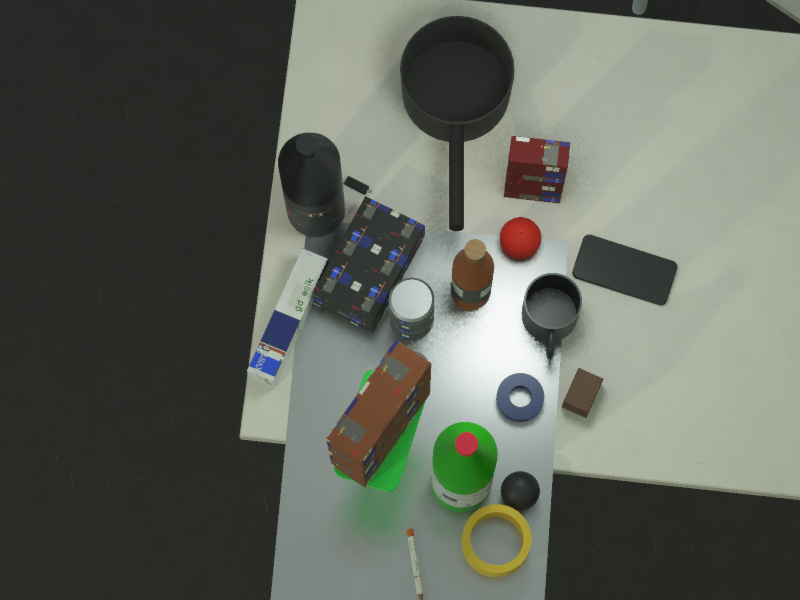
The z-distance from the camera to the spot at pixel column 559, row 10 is 11 feet.
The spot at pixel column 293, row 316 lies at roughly 11 feet from the camera.
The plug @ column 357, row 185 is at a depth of 11 feet.
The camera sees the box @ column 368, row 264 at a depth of 11 feet.
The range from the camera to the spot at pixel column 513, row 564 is 10 feet.
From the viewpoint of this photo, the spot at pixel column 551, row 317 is 11 feet away.
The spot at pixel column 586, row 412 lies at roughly 11 feet from the camera.
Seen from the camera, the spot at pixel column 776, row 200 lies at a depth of 11 feet.
